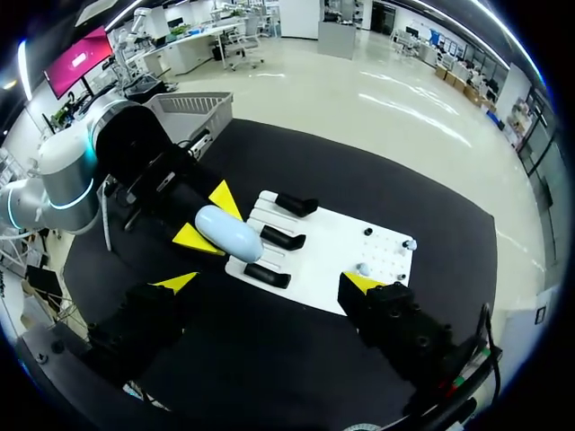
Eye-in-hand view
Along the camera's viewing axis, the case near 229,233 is 12.1 centimeters out.
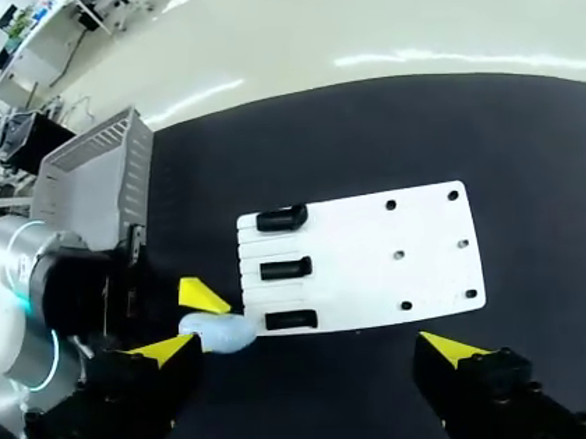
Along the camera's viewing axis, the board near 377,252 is 33.4 centimeters out.
